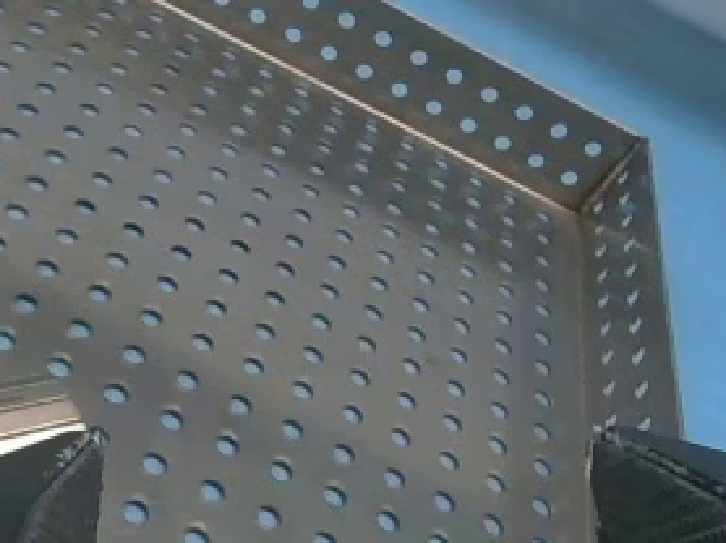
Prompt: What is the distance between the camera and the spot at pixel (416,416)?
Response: 28.9 cm.

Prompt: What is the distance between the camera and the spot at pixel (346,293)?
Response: 31.1 cm.

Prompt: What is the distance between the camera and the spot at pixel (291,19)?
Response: 37.5 cm.

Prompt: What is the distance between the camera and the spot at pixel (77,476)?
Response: 9.2 cm.

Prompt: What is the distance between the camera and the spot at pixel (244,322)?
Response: 27.9 cm.

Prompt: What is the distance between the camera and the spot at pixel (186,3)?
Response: 37.3 cm.

